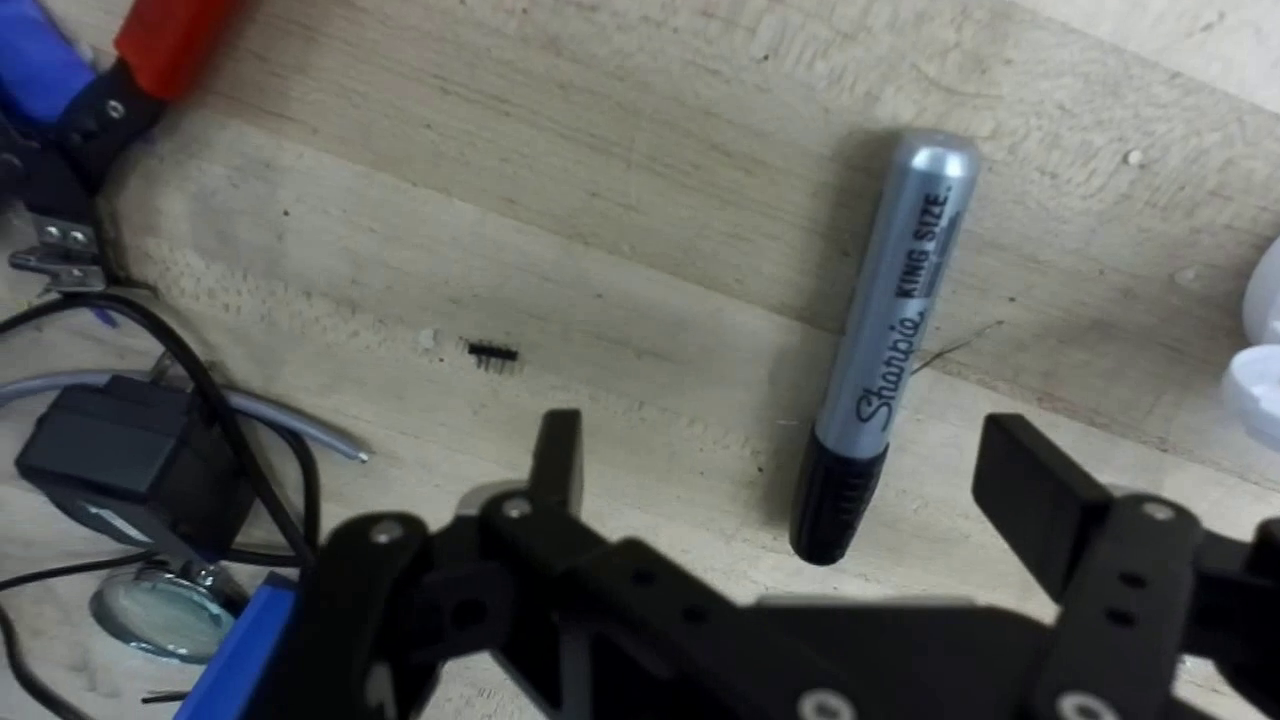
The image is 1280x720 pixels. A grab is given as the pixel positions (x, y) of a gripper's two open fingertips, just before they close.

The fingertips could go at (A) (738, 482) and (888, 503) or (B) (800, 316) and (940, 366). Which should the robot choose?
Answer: B

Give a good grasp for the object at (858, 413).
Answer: [[790, 361], [932, 378]]

